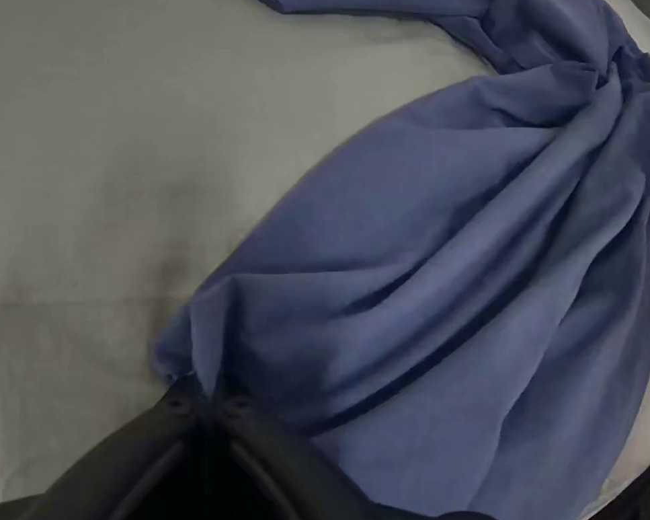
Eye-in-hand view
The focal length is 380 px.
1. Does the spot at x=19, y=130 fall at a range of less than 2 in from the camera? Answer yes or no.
No
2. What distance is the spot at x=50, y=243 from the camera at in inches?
Around 4.2 in
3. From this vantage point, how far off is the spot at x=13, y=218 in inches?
Around 4.0 in
